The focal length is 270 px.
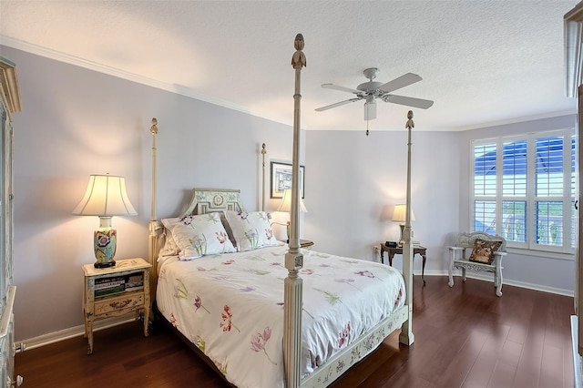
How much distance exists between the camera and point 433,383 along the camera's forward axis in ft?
6.18

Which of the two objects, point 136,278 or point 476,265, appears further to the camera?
point 476,265

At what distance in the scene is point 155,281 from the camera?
9.08ft

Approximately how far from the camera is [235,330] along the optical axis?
5.30ft

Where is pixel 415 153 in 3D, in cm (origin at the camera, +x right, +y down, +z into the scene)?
(222, -72, 474)

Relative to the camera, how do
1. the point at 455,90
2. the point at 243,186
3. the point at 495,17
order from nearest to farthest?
the point at 495,17
the point at 455,90
the point at 243,186

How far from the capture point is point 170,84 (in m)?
3.03

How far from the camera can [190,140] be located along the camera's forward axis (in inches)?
127

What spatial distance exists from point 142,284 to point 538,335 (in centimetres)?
381

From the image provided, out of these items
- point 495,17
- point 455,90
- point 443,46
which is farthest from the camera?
point 455,90

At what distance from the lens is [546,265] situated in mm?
3867

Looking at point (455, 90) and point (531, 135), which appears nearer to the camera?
point (455, 90)

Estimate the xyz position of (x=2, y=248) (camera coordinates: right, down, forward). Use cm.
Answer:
(-132, 25, 121)

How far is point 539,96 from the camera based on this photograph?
3234 mm

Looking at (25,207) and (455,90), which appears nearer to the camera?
(25,207)

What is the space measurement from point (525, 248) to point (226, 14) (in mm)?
5038

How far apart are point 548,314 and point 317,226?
3.11 metres

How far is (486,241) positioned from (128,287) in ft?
15.6

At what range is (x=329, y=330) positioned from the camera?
1.58 m

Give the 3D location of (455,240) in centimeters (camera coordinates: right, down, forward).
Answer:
(284, 81, 458)

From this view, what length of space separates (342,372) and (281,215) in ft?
8.94

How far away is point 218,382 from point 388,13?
2818 millimetres

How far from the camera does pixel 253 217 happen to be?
332 cm
